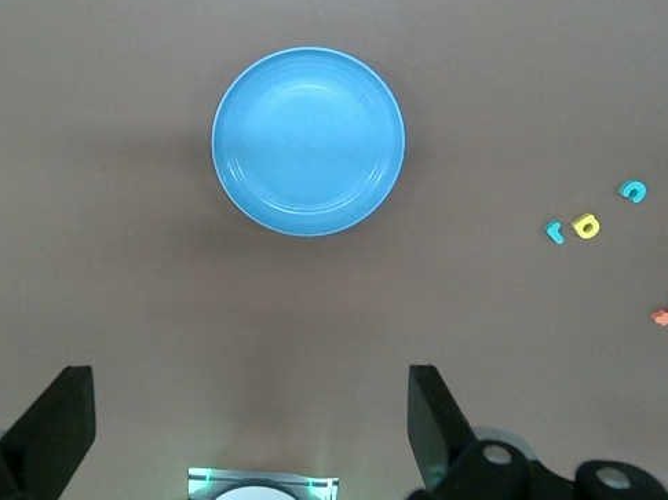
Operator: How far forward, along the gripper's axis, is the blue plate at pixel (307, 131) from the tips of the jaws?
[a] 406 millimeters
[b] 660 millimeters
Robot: [a]
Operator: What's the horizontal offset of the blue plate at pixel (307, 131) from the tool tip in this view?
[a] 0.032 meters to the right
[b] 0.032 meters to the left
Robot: [a]
